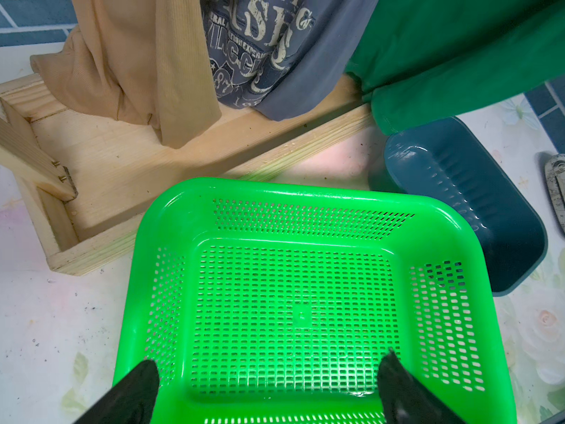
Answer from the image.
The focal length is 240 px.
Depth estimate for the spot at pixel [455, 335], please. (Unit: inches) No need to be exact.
The spot at pixel [455, 335] sits about 11 inches away.
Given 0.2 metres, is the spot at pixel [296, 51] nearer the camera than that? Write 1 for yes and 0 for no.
0
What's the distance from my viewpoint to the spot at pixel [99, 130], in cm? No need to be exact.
Roughly 33 centimetres.
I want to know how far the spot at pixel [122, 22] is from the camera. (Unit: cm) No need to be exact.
Close to 25 centimetres.
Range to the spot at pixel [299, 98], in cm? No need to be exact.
It's roughly 33 centimetres from the lens.
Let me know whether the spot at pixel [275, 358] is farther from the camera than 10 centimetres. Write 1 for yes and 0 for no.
1
